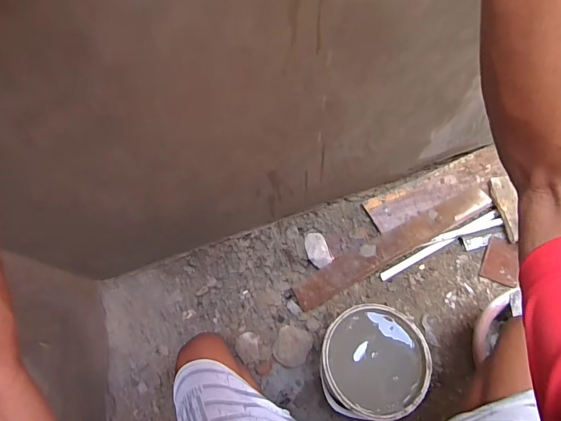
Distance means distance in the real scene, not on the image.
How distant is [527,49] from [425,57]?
1.017 feet

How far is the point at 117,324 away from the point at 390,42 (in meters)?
0.783

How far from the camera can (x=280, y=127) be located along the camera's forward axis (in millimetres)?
554

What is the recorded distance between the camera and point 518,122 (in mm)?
261

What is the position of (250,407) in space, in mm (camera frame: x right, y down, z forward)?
(-47, 306, 597)

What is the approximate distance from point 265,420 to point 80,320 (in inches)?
16.79

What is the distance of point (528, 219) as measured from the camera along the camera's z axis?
28.2cm

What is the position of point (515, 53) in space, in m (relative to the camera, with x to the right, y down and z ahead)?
(0.143, -0.096, 0.236)

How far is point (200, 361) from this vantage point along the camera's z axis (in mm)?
652

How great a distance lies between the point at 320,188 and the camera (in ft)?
2.705

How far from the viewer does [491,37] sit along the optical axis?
9.69 inches

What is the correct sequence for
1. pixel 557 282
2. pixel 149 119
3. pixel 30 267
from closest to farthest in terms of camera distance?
pixel 557 282, pixel 149 119, pixel 30 267

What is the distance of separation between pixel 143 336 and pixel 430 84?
30.05 inches

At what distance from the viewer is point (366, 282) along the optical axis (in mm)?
884

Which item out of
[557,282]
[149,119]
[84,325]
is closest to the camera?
[557,282]

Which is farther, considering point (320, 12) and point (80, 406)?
point (80, 406)

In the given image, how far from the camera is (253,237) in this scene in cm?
91.0

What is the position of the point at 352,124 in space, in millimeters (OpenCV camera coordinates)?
(116, -139, 622)

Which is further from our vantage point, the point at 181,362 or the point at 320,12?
the point at 181,362

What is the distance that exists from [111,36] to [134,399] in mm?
747

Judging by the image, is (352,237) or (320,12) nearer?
(320,12)

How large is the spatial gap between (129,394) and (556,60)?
0.896 meters

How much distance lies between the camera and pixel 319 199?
2.936 feet
